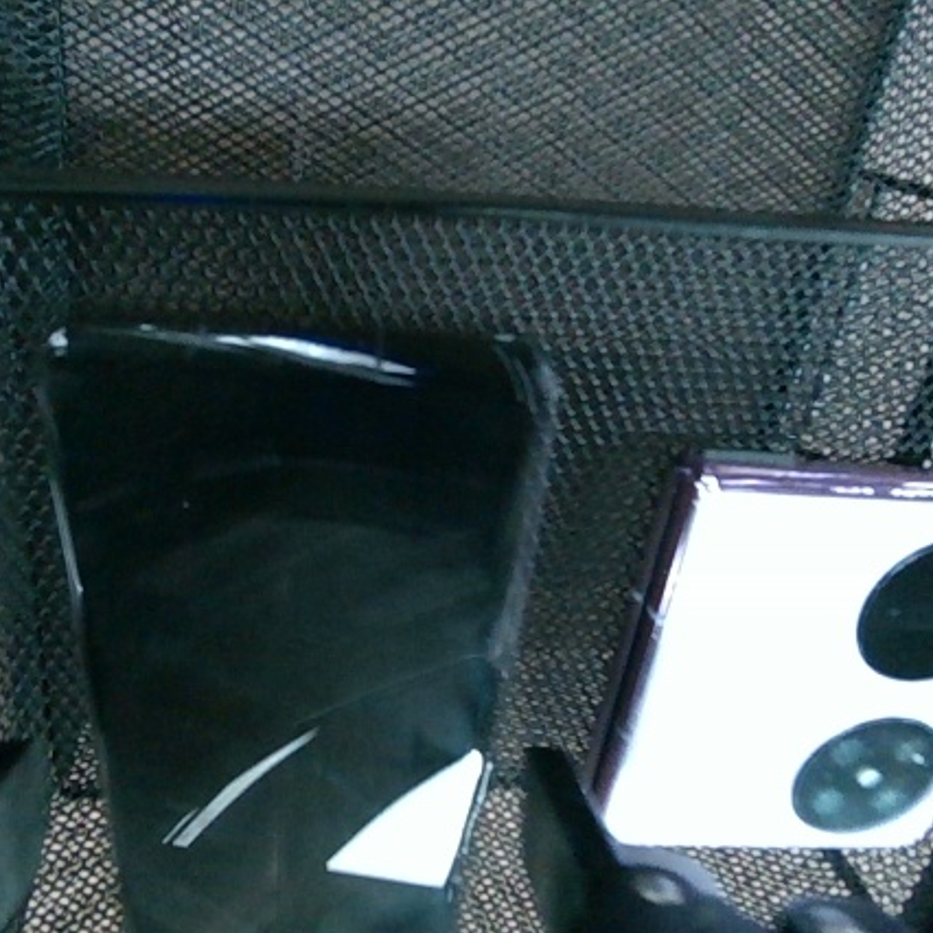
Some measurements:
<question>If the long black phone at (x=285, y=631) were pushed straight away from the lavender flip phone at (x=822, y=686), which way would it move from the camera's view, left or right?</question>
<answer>left</answer>
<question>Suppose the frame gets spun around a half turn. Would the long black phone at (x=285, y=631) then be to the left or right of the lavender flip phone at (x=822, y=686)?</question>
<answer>right</answer>
